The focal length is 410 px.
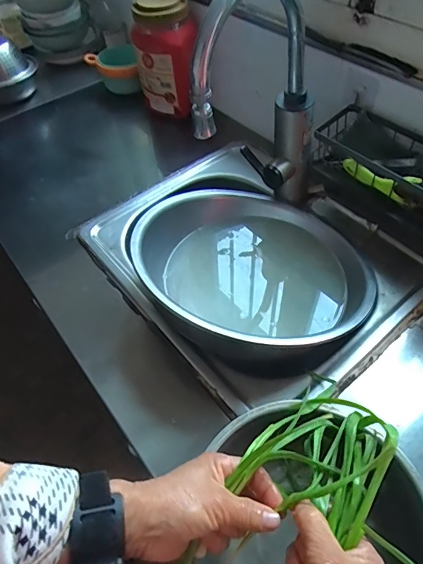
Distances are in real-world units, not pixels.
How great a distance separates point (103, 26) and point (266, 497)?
115.8cm

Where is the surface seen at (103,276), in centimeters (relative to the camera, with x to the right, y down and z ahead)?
(-17.3, -1.0, 65.1)

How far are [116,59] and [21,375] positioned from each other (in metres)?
1.22

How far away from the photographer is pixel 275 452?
1.138 ft

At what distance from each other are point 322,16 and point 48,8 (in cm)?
74.1

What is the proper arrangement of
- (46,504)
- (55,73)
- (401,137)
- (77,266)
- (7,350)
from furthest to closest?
(7,350)
(55,73)
(77,266)
(401,137)
(46,504)

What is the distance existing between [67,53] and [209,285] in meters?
0.89

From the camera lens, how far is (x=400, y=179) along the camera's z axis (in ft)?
1.81

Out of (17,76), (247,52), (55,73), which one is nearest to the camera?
(247,52)

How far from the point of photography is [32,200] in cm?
84.3

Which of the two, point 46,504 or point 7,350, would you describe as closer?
point 46,504

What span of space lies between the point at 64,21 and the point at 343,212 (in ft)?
2.90

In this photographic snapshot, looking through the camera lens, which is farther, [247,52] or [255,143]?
[255,143]

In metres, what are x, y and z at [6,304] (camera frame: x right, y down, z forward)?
(-0.826, 0.088, 1.650)

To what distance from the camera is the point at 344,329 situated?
1.611 feet

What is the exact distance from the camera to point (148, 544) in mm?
296

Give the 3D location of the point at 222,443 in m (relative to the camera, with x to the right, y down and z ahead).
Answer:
(0.011, 0.164, 0.422)

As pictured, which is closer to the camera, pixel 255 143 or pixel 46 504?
pixel 46 504

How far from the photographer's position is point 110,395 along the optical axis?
60.0cm

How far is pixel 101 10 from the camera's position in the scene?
102.3 centimetres

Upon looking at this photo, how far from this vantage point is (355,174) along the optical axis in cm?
60.0

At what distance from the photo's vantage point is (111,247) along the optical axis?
0.71m

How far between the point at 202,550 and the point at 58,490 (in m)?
0.13
